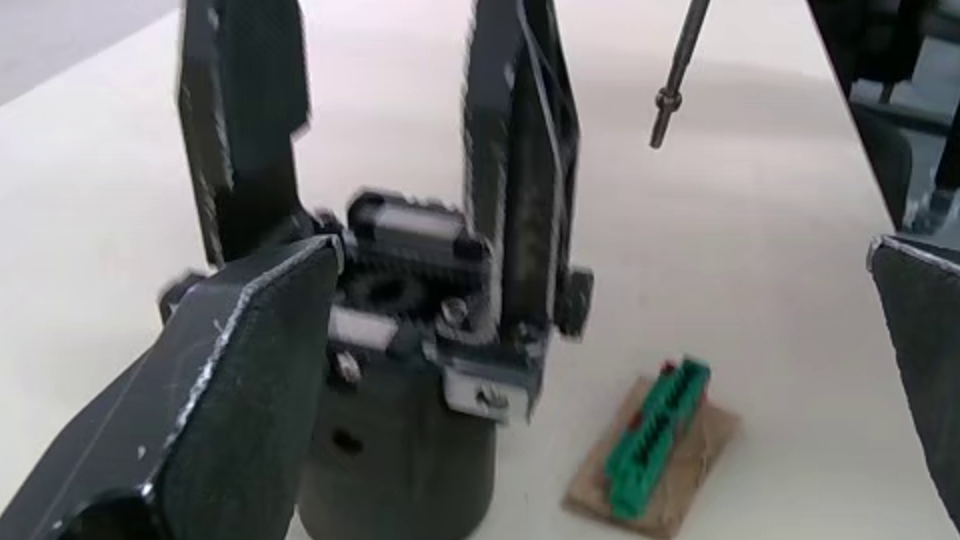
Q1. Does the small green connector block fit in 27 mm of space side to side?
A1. yes

